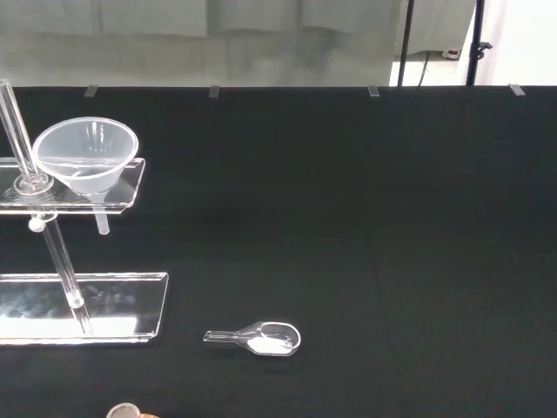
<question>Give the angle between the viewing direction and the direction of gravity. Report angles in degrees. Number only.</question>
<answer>50</answer>
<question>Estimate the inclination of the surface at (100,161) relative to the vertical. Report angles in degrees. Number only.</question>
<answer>76</answer>
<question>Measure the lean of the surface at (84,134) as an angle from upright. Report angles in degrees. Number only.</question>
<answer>29</answer>
